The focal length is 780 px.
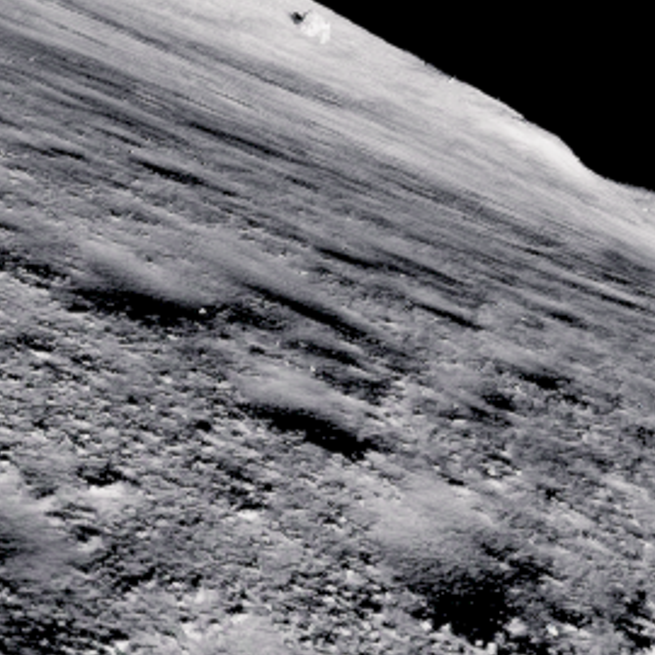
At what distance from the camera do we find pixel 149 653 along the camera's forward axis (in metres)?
2.12

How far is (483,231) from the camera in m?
17.5

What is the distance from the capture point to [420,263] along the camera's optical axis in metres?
9.94

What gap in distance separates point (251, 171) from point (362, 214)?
6.14ft

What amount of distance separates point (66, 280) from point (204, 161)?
235 inches

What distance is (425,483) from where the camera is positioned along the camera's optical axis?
401cm

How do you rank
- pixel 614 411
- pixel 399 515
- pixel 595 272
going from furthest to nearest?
pixel 595 272
pixel 614 411
pixel 399 515

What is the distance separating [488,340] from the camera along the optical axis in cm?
761

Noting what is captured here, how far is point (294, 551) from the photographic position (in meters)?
2.91

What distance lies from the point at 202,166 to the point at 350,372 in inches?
203

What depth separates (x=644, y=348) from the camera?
1176cm

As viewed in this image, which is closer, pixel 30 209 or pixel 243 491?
pixel 243 491

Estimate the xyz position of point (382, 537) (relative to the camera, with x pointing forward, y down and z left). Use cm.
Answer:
(333, 80, -18)

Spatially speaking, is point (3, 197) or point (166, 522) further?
point (3, 197)

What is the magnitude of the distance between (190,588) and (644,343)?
10.9m

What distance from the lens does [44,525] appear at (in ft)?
7.58

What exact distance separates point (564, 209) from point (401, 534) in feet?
150

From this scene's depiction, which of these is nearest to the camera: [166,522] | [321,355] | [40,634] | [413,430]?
[40,634]

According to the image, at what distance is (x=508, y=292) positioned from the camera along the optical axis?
10941 mm

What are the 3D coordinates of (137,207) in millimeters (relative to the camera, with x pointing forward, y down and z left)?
(6093, -977, 1544)

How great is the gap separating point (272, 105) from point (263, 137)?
1093 cm

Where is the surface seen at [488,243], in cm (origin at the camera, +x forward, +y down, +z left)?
(1564, -169, -296)

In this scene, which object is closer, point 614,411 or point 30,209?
point 30,209
